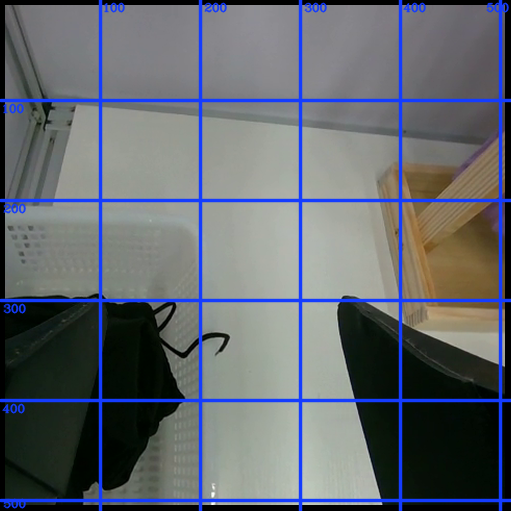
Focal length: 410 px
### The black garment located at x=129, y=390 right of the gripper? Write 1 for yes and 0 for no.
0

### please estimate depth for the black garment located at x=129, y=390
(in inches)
12.3

